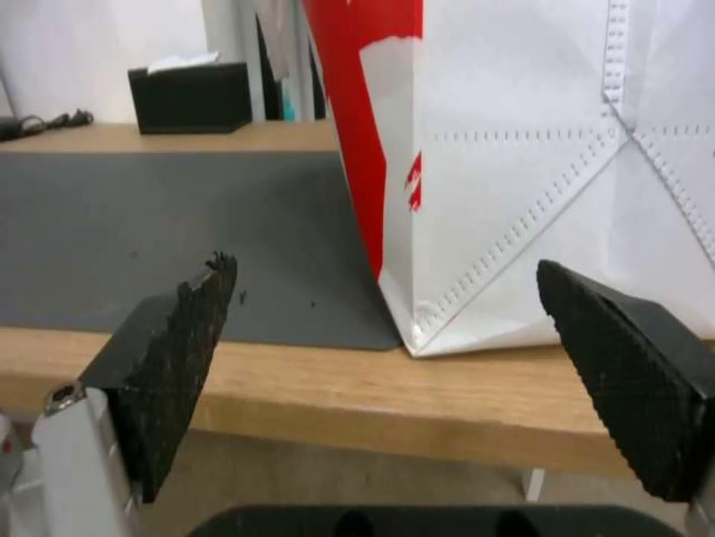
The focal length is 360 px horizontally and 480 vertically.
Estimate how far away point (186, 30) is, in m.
0.792
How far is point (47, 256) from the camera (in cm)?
35.5
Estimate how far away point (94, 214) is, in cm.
42.7
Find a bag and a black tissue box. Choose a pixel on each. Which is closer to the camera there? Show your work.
Bag: at (515, 133), depth ≈ 21.4 cm
Black tissue box: at (207, 98), depth ≈ 70.5 cm
Compare the depths: 21.4 < 70.5
Closer: bag
